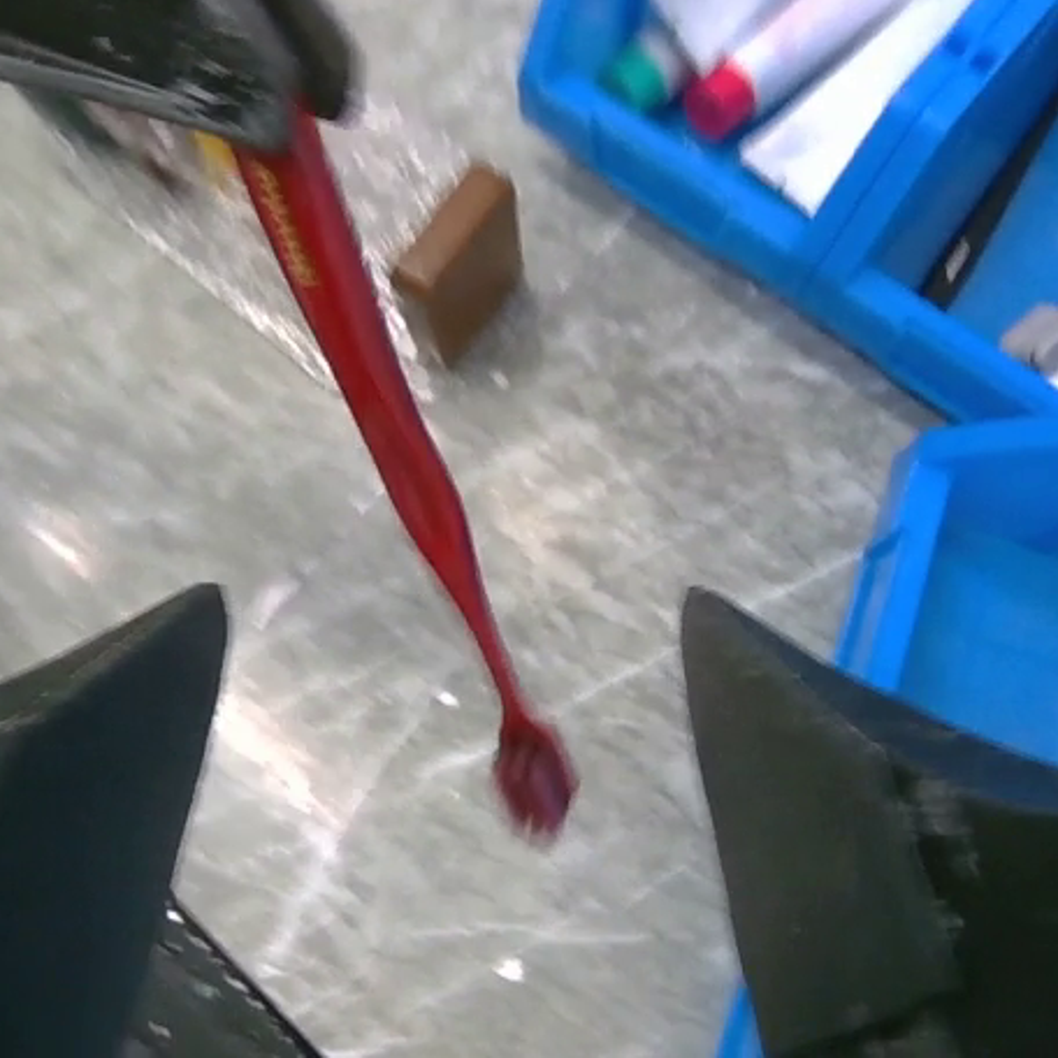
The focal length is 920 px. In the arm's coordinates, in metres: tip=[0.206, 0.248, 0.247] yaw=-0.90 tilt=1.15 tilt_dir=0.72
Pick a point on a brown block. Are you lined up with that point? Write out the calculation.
Brown block: at (455, 274)
Where the gripper would land if lowered vertically: (536, 694)
Gap right in the picture ≈ -0.025 m
Gap up in the picture ≈ 0.154 m
Picture right, in the arm's axes = (cos(yaw), sin(yaw)) = (cos(-0.90), sin(-0.90)) = (0.622, -0.783)
Picture up, in the arm's axes = (-sin(yaw), cos(yaw)) = (0.783, 0.622)
Move = gap right × picture right + gap up × picture up = -0.025 × (0.622, -0.783) + 0.154 × (0.783, 0.622) = (0.105, 0.115) m
Target = tip + move = (0.206, 0.248) + (0.105, 0.115) = (0.311, 0.363) m
Distance to move = √(0.105² + 0.115²) = 0.156 m
Lined up (within 0.02 m)? 0.156 ≥ 0.02, so no
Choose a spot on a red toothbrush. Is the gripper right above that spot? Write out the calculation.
Red toothbrush: at (291, 186)
Where the gripper would land if lowered vertically: (536, 694)
Gap right in the picture ≈ -0.023 m
Gap up in the picture ≈ 0.066 m
Picture right, in the arm's axes = (cos(yaw), sin(yaw)) = (cos(-0.90), sin(-0.90)) = (0.622, -0.783)
Picture up, in the arm's axes = (-sin(yaw), cos(yaw)) = (0.783, 0.622)
Move = gap right × picture right + gap up × picture up = -0.023 × (0.622, -0.783) + 0.066 × (0.783, 0.622) = (0.037, 0.059) m
Target = tip + move = (0.206, 0.248) + (0.037, 0.059) = (0.243, 0.307) m
Distance to move = √(0.037² + 0.059²) = 0.070 m
Lined up (within 0.02 m)? 0.070 ≥ 0.02, so no
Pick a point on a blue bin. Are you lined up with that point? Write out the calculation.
Blue bin: at (1028, 604)
Where the gripper would land if lowered vertically: (536, 694)
Gap right in the picture ≈ 0.200 m
Gap up in the picture ≈ 0.035 m
Picture right, in the arm's axes = (cos(yaw), sin(yaw)) = (cos(-0.90), sin(-0.90)) = (0.622, -0.783)
Picture up, in the arm's axes = (-sin(yaw), cos(yaw)) = (0.783, 0.622)
Move = gap right × picture right + gap up × picture up = 0.200 × (0.622, -0.783) + 0.035 × (0.783, 0.622) = (0.152, -0.135) m
Target = tip + move = (0.206, 0.248) + (0.152, -0.135) = (0.358, 0.113) m
Distance to move = √(0.152² + (-0.135)²) = 0.203 m
Lined up (within 0.02 m)? 0.203 ≥ 0.02, so no
